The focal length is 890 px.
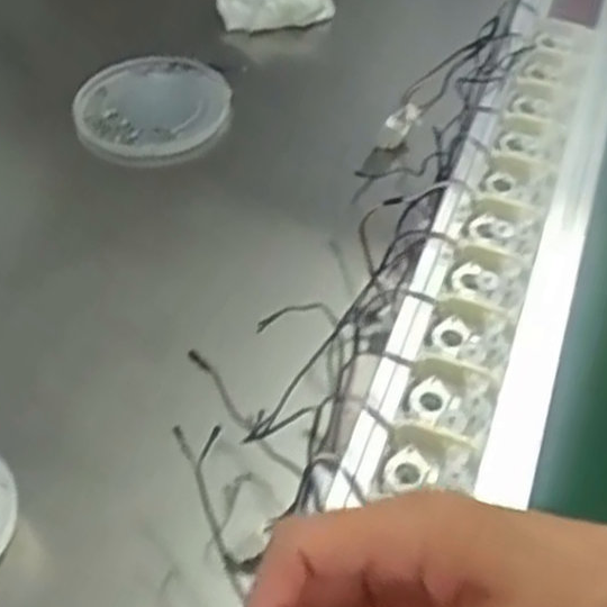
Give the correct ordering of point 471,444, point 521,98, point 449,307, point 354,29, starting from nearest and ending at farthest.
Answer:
point 471,444, point 449,307, point 521,98, point 354,29

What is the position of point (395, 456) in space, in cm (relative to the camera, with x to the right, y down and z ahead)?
(5.0, 8.4, 48.9)

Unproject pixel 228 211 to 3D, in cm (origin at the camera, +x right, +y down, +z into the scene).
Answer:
(-11.8, -14.4, 139.0)

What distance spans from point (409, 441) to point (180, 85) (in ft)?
2.016

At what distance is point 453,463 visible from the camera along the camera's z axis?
19.24 inches

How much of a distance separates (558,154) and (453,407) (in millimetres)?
261

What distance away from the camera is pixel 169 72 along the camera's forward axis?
0.998 meters

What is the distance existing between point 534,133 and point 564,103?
0.054m

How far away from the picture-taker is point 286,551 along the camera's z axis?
0.271 m

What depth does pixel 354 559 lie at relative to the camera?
0.269m

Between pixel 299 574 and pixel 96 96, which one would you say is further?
pixel 96 96

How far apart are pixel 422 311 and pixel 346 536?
295 mm

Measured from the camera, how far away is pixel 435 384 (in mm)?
520

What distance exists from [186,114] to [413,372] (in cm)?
55.1

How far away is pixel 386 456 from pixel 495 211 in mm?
218

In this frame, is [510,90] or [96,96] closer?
[510,90]

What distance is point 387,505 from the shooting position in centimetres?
27.2

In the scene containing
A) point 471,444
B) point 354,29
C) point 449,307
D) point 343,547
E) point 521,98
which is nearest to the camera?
point 343,547

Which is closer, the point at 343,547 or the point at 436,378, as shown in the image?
the point at 343,547

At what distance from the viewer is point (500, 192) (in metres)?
0.638

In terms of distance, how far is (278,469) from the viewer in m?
0.698

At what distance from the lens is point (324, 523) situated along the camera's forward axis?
271 millimetres

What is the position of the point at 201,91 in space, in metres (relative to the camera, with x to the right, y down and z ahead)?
(-0.113, -0.236, 0.979)
